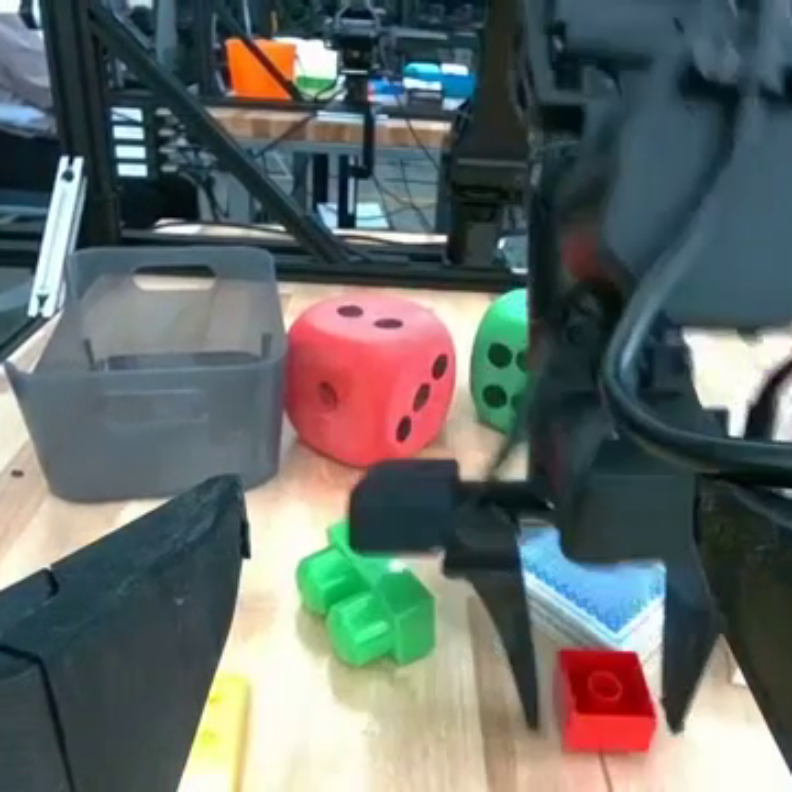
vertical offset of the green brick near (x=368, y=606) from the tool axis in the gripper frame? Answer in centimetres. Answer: Move the gripper 13.1 centimetres down.
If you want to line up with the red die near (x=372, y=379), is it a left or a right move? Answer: My answer: left.
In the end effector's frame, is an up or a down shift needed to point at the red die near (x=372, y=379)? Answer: It's down.
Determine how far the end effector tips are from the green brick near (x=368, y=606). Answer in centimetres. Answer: Close to 20.0 centimetres.
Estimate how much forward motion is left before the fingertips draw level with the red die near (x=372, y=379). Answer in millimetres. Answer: Around 276 millimetres to go.
